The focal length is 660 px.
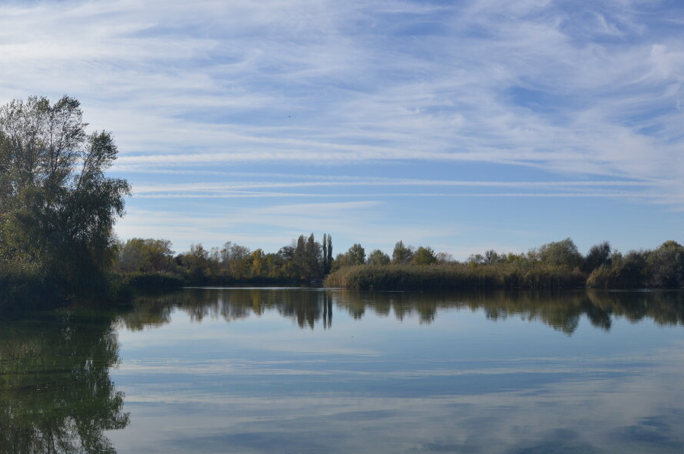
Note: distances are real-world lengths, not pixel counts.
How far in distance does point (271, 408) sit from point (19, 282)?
1750 cm

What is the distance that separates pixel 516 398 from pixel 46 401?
214 inches

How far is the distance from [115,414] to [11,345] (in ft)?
23.3

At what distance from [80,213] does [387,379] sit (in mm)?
19103

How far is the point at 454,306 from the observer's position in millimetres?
25131

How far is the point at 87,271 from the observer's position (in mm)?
24700

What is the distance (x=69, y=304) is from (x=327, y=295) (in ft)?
51.0

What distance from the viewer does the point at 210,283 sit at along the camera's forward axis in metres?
64.0

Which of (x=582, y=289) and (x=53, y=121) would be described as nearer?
(x=53, y=121)

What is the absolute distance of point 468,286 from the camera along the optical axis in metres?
44.4

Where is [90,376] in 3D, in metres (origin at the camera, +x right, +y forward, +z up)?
(-3.53, 9.26, -2.11)

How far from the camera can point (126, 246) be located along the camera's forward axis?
196 ft

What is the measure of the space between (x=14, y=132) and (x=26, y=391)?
22.0m

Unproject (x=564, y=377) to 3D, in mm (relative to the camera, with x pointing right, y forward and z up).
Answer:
(3109, 9128, -2105)

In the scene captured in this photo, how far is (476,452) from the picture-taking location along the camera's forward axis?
549 cm

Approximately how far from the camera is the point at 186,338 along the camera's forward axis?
1434 centimetres

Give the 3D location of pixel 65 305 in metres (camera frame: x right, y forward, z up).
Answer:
(-10.55, 25.25, -3.02)

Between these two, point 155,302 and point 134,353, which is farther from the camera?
point 155,302

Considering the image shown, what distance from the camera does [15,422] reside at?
21.5 feet

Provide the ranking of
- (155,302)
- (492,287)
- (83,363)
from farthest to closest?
1. (492,287)
2. (155,302)
3. (83,363)

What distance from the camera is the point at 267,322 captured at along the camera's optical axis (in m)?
18.5

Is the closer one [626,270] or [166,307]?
[166,307]

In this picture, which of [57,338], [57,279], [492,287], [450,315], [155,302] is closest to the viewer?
[57,338]
